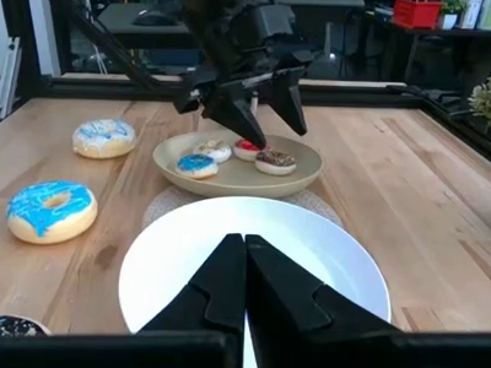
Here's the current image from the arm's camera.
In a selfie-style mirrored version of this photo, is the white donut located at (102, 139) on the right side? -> yes
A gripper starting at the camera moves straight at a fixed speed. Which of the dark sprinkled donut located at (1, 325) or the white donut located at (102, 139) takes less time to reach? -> the dark sprinkled donut
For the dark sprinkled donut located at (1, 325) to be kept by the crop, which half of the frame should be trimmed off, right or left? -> right
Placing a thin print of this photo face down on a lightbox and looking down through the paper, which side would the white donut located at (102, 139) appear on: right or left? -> right
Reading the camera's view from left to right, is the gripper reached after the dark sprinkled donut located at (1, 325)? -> yes
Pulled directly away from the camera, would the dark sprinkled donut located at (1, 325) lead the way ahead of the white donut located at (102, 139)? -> no
